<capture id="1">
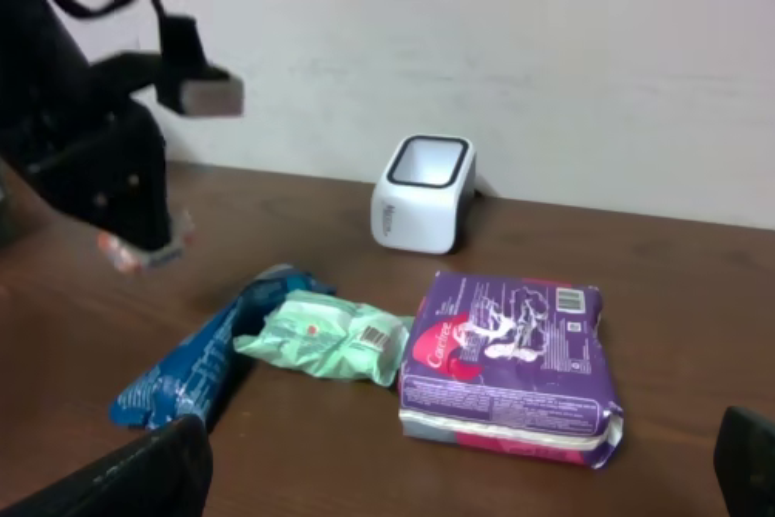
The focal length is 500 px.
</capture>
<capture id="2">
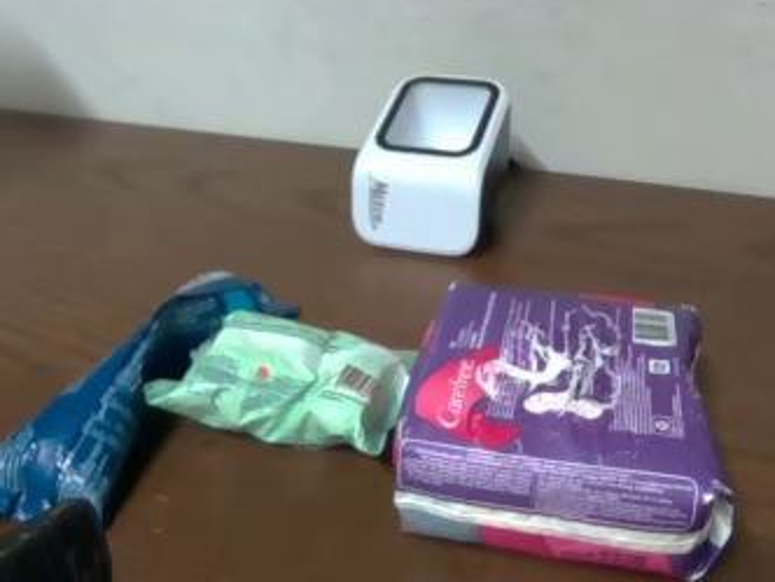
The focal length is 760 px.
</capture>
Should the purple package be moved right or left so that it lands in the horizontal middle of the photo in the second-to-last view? Left
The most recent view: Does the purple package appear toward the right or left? Right
